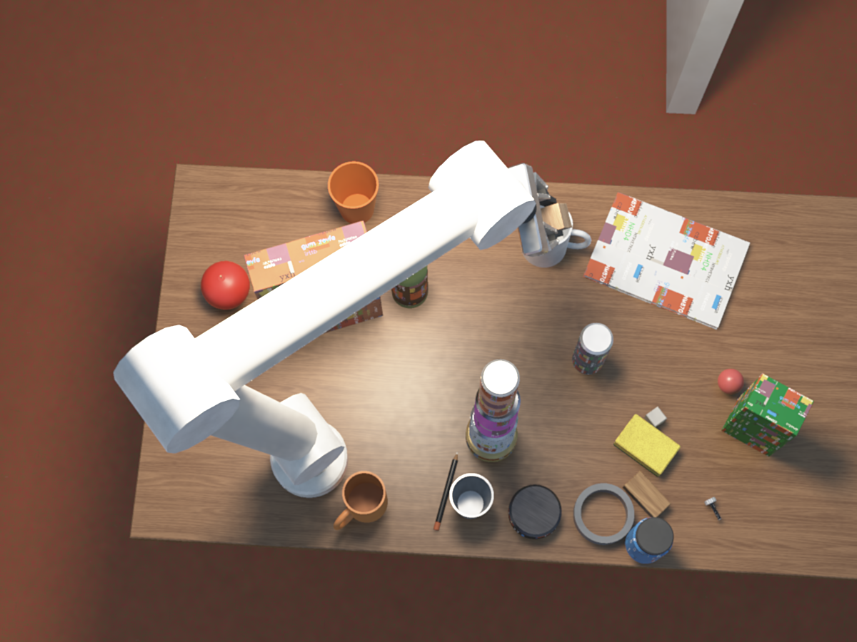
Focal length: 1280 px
Depth to the can at pixel 592,348, please. The camera is 2.03 m from the can at pixel 592,348.
Depth comparison between the pen at pixel 445,493 and the surface at 635,32: which is farther? The surface at 635,32, I'd say.
depth from camera for the block at pixel 655,417 Somewhere near 2.10 m.
what is distance of the book at pixel 666,260 to the camera About 2.20 m from the camera.
Where along the depth axis is the surface at 313,435, counting from the camera? Roughly 1.89 m.
